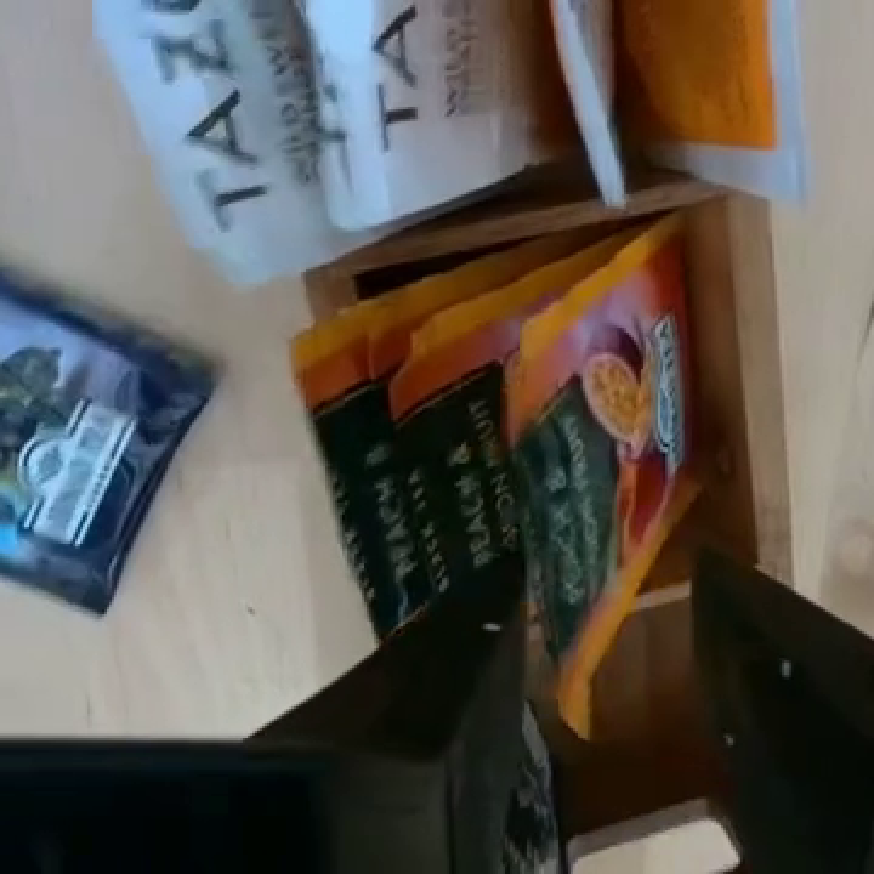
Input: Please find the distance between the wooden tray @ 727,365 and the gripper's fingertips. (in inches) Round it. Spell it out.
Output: Two inches.
